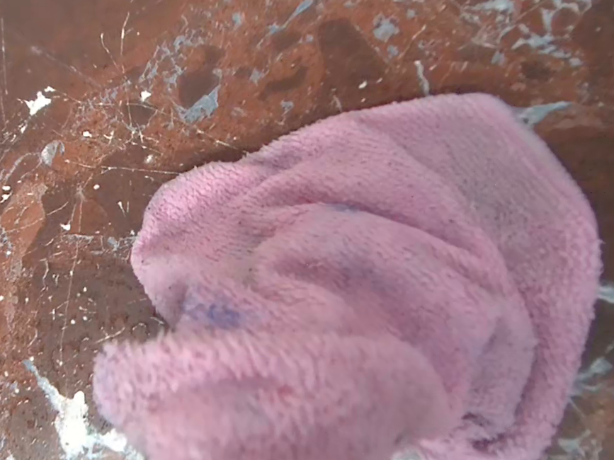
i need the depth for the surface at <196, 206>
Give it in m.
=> 0.169
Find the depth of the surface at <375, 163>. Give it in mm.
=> 163
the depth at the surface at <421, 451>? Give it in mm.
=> 170
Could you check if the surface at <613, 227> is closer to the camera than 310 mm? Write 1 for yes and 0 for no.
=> 1
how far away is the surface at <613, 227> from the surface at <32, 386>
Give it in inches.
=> 8.4
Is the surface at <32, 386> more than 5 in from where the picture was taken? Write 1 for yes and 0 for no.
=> 1
